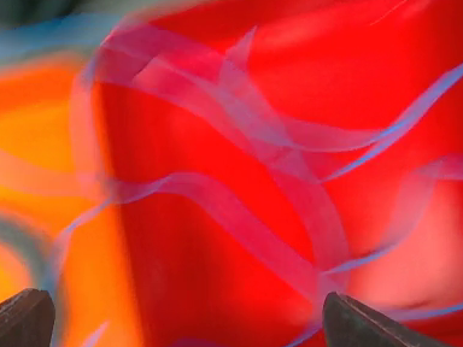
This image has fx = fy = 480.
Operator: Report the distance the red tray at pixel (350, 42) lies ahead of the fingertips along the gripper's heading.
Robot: 0.171 metres
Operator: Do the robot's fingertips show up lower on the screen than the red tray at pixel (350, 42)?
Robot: Yes
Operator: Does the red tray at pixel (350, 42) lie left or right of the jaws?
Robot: Right
